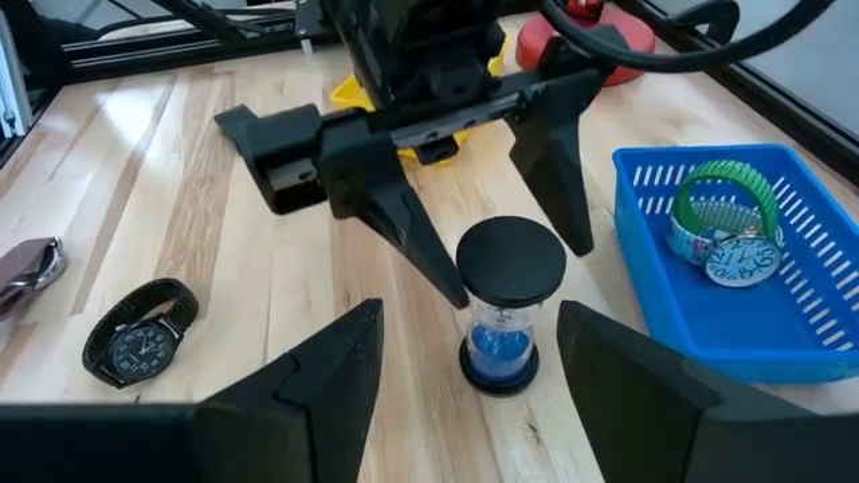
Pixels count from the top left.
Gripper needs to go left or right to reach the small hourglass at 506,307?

right

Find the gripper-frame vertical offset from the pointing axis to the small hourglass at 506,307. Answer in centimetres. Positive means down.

3.0

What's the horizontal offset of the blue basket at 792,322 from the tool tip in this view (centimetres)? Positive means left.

-20.4

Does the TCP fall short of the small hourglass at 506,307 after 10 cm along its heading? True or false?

false

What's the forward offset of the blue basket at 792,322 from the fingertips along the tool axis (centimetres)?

12.9

